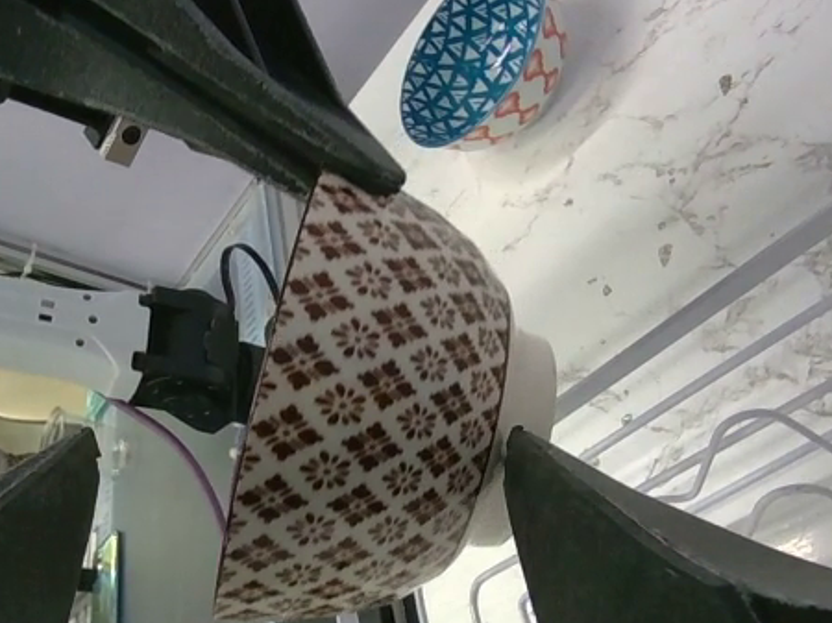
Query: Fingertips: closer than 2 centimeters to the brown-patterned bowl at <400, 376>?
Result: no
